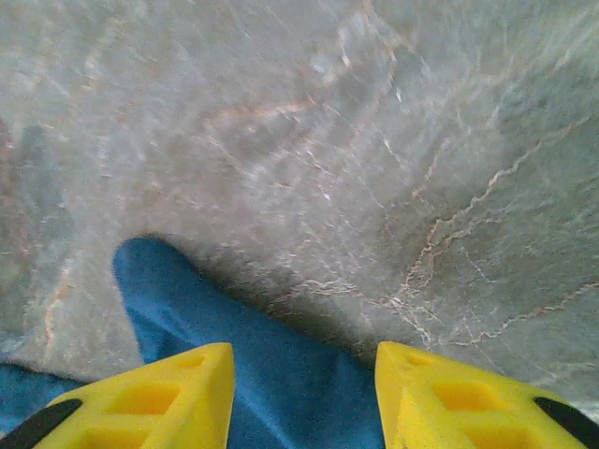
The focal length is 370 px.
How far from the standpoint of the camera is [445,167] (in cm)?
10.3

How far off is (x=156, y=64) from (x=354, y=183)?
0.103m

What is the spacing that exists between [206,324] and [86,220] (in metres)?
0.126

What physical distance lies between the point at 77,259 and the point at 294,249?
0.173 m

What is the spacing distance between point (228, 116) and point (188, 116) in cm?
2.3

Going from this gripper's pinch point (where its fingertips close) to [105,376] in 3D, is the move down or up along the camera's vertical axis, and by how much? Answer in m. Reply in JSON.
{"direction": "down", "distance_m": 0.073}

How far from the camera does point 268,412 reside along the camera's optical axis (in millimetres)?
125

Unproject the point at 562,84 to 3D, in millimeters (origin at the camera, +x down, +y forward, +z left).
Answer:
(-32, 85, -61)

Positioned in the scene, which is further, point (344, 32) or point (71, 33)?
point (71, 33)

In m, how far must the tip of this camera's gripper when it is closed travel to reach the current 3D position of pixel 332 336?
0.047

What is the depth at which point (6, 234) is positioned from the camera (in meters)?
0.289

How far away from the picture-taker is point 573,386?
99mm

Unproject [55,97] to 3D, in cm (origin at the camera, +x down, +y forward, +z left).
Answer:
(-7.0, 20.4, 14.0)

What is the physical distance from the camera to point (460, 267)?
0.107 meters

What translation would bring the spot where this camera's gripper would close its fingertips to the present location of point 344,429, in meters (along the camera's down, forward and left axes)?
(0.035, 0.029, -0.014)

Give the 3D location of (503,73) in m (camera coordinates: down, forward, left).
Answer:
(-0.037, 0.091, -0.050)

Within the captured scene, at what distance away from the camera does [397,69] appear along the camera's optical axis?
4.10 inches

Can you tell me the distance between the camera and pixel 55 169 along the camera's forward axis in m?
0.223

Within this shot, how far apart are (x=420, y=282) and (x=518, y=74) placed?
0.063 metres

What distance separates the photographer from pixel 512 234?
3.86 inches

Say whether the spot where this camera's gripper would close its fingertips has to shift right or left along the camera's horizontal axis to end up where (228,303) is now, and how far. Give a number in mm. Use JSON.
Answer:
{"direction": "left", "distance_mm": 31}

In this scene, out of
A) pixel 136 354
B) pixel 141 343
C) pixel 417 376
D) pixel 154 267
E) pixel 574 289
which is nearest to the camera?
pixel 417 376

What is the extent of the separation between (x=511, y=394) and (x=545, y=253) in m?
0.046

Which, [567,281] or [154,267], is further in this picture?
[154,267]

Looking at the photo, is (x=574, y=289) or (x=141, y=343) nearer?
(x=574, y=289)

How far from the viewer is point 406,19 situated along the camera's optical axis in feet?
0.327

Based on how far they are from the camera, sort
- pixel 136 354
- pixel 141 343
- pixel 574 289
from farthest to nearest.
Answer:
1. pixel 136 354
2. pixel 141 343
3. pixel 574 289
